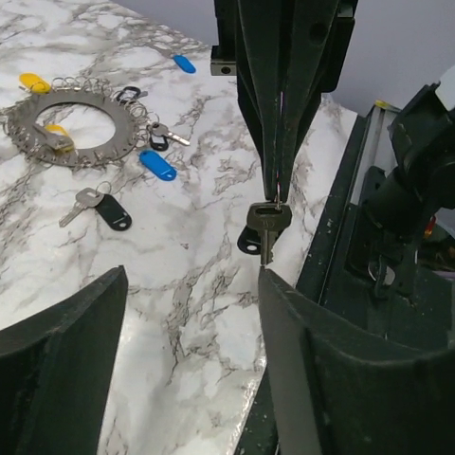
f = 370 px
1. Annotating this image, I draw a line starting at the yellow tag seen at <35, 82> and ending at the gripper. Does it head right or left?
right
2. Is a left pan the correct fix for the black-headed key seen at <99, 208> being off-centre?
yes
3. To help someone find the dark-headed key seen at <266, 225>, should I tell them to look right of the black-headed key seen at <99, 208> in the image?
yes
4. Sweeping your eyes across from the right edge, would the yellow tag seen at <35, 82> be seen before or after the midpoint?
after
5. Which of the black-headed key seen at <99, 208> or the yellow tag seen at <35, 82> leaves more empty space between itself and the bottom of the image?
the yellow tag
